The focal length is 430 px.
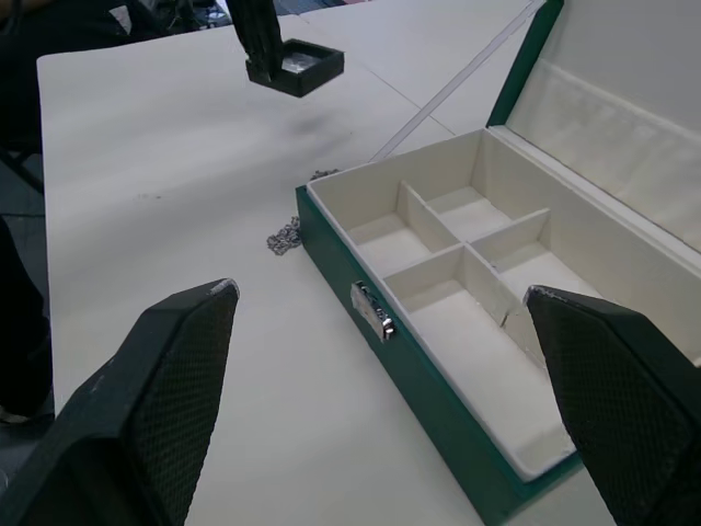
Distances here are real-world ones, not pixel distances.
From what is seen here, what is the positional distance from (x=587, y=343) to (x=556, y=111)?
284 millimetres

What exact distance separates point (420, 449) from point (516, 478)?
0.069m

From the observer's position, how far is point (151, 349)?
66 millimetres

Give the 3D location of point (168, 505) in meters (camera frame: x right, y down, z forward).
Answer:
(-0.027, 0.037, 0.065)

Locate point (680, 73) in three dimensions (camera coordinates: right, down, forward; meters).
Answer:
(0.192, -0.109, 0.242)

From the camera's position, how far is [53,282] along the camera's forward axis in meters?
0.310

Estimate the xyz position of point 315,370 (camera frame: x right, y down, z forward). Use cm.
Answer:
(-2.0, 6.7, 26.3)

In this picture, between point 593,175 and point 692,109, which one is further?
point 593,175

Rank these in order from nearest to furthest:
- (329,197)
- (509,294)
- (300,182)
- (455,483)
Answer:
(455,483)
(509,294)
(329,197)
(300,182)

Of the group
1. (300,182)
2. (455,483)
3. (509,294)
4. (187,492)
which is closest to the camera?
(187,492)

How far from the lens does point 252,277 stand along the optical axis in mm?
314

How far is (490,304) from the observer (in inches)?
10.96

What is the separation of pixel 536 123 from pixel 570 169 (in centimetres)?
4.6

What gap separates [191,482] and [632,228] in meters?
0.282

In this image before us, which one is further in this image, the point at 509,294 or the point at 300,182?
the point at 300,182

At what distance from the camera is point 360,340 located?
10.96 inches

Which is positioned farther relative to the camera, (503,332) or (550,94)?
(550,94)

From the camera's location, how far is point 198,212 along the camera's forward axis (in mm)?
364

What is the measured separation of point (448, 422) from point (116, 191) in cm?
34.6

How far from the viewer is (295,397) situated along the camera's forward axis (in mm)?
251

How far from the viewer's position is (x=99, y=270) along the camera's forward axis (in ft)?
1.047

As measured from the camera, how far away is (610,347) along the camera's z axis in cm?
7.2

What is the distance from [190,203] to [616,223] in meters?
0.325
